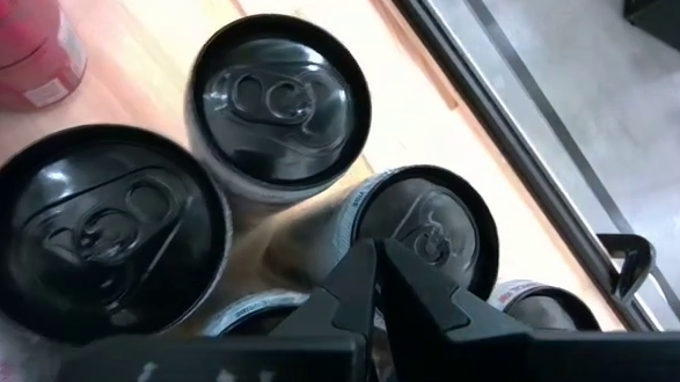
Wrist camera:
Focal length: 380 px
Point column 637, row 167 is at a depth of 1756 mm.
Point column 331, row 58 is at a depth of 120 mm.
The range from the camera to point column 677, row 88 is 1934 mm.
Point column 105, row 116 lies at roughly 235 mm from the camera.
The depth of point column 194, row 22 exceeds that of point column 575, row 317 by 168 mm.
